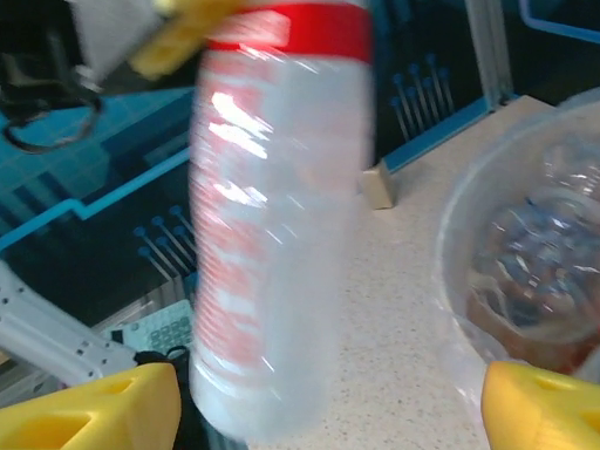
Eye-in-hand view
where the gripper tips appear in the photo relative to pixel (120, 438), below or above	above
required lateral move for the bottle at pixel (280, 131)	left
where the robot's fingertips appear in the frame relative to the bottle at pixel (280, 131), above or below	below
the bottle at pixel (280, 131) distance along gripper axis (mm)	53
